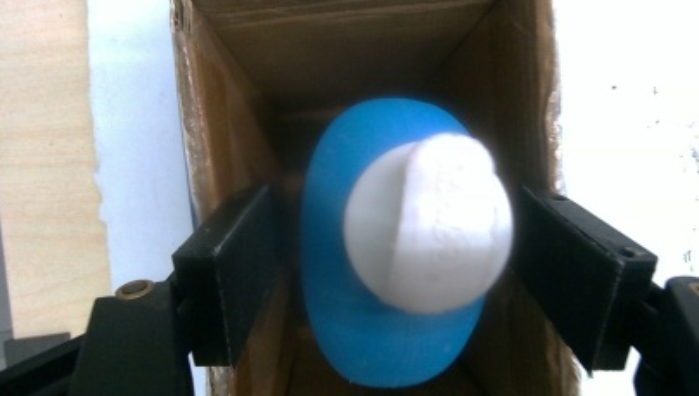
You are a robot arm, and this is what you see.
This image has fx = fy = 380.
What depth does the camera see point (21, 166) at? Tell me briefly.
27.5cm from the camera.
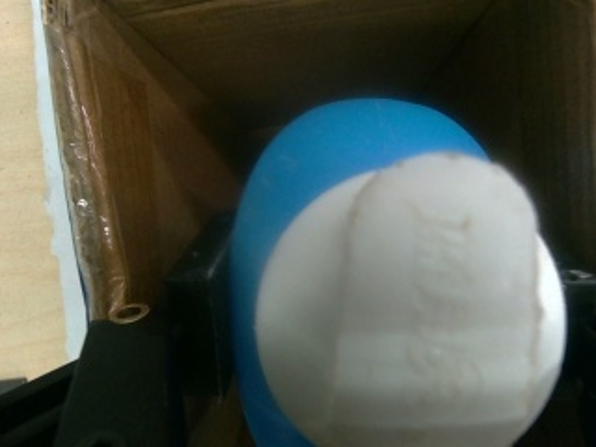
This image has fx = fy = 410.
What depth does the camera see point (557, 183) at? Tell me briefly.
8.5cm from the camera.
